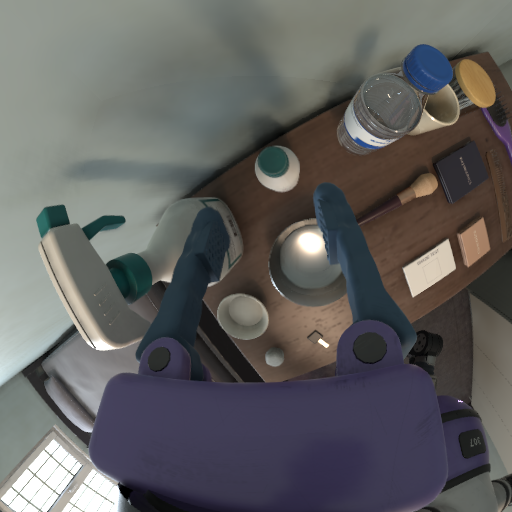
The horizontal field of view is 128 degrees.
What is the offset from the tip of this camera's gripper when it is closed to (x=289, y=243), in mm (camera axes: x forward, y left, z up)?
(196, -41, -5)

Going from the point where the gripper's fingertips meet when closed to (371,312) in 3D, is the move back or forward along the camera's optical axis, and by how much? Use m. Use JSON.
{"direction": "back", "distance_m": 0.072}

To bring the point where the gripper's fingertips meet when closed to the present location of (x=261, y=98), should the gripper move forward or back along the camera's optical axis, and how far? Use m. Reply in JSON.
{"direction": "forward", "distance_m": 0.052}

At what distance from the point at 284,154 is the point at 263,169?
22 millimetres

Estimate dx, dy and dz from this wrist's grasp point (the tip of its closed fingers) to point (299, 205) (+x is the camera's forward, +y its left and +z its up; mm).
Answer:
(186, -55, 49)

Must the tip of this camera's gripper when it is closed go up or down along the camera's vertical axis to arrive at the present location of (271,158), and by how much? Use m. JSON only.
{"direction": "up", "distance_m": 0.060}

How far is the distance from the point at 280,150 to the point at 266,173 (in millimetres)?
24

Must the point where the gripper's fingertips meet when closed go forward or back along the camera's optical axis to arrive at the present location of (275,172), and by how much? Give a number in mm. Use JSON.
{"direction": "forward", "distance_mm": 52}

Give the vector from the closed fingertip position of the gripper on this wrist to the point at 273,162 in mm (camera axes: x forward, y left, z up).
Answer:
(50, -7, 56)

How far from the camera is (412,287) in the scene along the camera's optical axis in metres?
0.312

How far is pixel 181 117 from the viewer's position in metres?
0.148

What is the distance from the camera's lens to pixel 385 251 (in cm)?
31.3

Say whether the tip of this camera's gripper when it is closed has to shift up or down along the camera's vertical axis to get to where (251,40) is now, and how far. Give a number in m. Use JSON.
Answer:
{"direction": "up", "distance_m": 0.110}

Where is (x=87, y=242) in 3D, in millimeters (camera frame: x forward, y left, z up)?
(106, 96, 8)

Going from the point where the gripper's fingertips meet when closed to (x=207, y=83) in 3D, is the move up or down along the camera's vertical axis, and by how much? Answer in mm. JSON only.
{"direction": "up", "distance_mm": 95}

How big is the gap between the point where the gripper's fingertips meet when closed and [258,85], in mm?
125

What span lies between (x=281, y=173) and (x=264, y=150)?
0.98 inches

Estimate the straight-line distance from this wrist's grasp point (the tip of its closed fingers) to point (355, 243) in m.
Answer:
0.061

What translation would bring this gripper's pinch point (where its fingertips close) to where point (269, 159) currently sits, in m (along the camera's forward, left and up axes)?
(0.050, -0.004, 0.059)

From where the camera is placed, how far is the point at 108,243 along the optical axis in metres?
0.318
